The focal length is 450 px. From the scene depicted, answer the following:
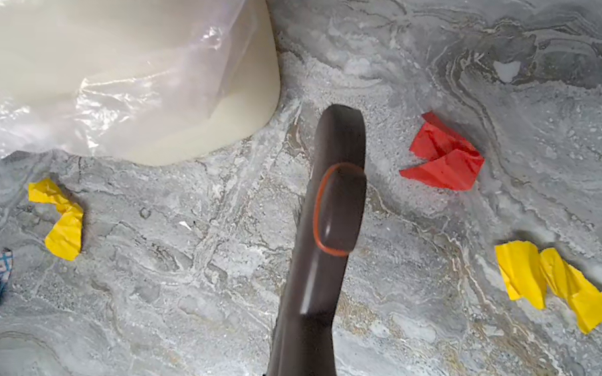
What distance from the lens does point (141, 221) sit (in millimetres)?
478

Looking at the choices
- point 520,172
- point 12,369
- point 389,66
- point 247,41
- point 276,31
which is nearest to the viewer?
point 247,41

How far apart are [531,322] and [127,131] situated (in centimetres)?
32.4

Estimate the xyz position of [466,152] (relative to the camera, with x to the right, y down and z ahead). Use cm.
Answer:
(13.4, -2.6, 36.2)

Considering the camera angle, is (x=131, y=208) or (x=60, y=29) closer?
(x=60, y=29)

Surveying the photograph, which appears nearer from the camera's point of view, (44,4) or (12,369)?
(44,4)

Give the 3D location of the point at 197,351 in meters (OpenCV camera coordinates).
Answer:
(-0.102, 0.152, 0.432)

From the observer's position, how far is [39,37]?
0.219 metres

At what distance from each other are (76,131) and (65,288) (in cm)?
30.1

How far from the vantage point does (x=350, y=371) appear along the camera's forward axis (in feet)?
1.255

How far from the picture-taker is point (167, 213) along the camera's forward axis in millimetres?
469

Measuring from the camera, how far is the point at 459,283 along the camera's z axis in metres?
0.367

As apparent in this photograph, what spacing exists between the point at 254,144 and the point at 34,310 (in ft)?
1.027

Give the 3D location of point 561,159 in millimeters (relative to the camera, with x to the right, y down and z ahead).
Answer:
(211, -21, 358)

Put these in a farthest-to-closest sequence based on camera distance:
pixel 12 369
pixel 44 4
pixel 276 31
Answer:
pixel 12 369 → pixel 276 31 → pixel 44 4

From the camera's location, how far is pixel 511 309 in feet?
1.150

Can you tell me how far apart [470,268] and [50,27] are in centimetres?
32.6

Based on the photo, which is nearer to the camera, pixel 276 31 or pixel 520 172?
pixel 520 172

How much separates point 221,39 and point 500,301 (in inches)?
11.06

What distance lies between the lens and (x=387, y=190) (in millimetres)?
399

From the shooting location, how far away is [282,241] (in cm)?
42.3

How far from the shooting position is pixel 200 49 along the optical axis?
0.269 meters

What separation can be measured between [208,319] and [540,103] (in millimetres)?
350
